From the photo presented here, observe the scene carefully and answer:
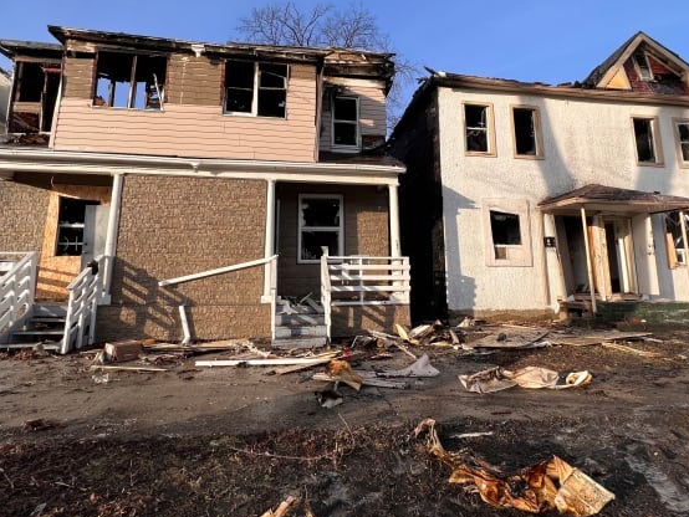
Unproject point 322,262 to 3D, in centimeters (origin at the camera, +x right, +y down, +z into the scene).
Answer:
(-46, 5, 855)

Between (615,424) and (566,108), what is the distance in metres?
10.8

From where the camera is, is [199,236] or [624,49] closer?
[199,236]

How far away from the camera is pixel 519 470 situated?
10.5 feet

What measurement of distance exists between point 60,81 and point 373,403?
421 inches

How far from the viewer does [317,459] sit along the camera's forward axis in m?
3.41

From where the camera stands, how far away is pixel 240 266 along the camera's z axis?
8.64 meters

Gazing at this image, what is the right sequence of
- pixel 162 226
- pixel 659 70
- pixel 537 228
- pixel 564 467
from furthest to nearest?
pixel 659 70 → pixel 537 228 → pixel 162 226 → pixel 564 467

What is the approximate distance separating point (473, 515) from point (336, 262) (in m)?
7.82

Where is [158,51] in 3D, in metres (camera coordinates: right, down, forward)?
(-4.58, -5.11, 9.51)

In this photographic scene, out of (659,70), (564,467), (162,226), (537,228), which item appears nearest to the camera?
(564,467)

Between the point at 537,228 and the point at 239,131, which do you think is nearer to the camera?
the point at 239,131

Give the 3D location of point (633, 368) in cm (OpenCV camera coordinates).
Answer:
(457, 170, 663)

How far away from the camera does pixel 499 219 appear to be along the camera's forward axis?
37.8 ft

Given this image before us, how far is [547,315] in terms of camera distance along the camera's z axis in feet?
36.8

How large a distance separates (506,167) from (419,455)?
32.8ft

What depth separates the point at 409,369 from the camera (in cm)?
619

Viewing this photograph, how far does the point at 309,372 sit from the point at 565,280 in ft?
27.8

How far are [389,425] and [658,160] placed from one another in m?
13.4

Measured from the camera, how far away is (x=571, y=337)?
29.0ft

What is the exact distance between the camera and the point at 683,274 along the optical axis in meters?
12.0

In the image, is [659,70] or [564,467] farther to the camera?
[659,70]

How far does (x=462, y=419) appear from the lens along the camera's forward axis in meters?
4.33
